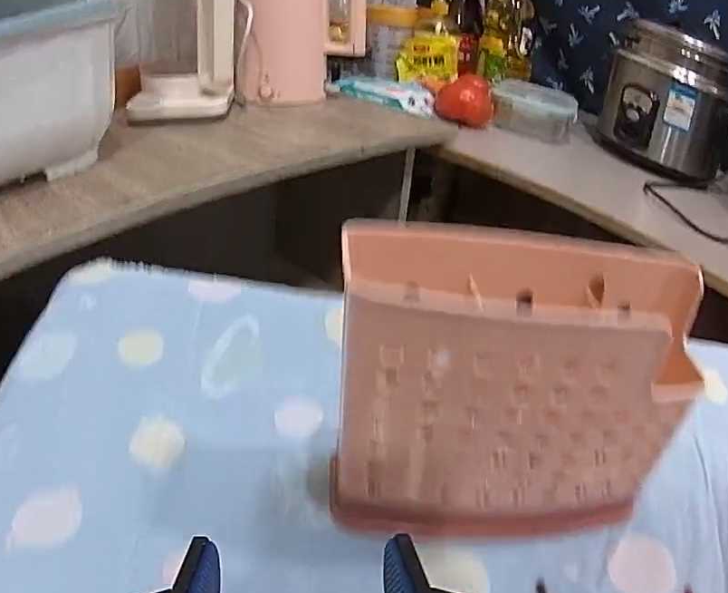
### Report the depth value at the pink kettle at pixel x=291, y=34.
The pink kettle at pixel x=291, y=34 sits about 29.8 inches away.

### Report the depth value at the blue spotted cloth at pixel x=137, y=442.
The blue spotted cloth at pixel x=137, y=442 sits about 12.1 inches away.

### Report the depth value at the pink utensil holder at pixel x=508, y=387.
The pink utensil holder at pixel x=508, y=387 sits about 8.9 inches away.

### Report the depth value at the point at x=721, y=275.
The point at x=721, y=275 sits about 22.7 inches away.

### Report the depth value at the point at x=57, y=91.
The point at x=57, y=91 sits about 18.1 inches away.

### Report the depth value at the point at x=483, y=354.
The point at x=483, y=354 sits about 8.6 inches away.

